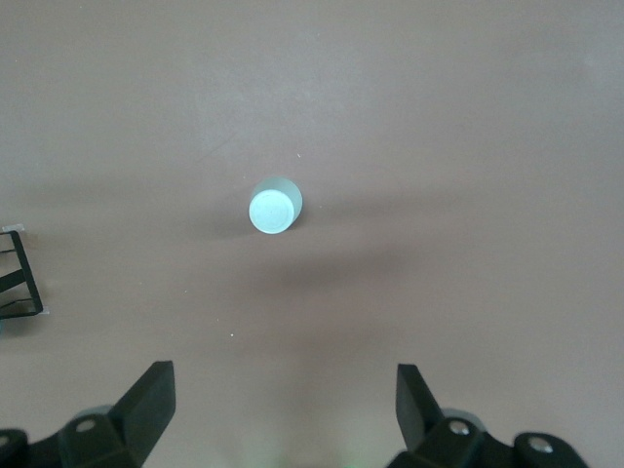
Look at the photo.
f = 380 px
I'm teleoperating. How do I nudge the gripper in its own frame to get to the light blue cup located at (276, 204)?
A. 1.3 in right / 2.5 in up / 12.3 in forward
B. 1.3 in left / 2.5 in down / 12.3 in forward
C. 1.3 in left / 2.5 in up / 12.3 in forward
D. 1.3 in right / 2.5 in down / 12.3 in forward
C.
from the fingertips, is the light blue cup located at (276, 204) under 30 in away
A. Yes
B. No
A.
